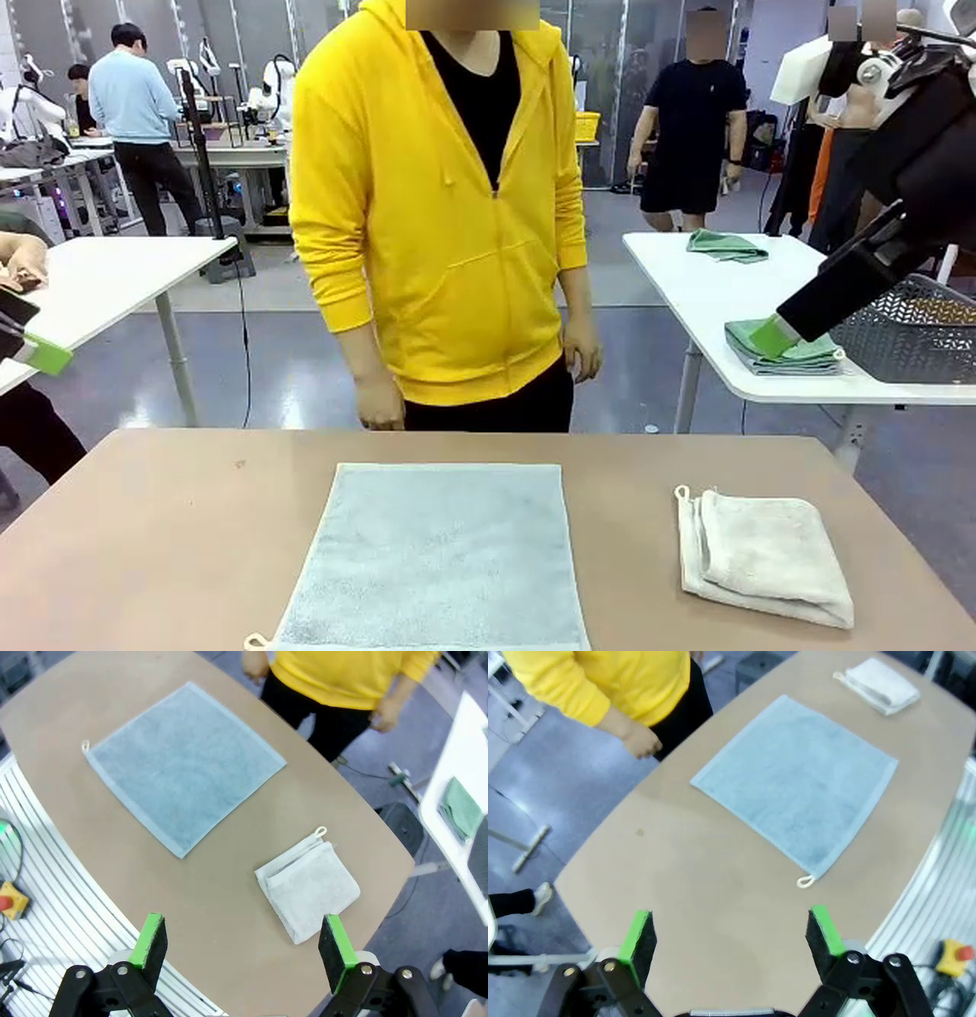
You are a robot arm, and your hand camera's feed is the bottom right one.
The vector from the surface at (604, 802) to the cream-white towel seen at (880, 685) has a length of 169.9 centimeters.
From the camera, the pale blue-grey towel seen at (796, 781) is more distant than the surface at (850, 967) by 47.8 centimeters.
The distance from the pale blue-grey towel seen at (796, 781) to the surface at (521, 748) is 294.5 centimeters.
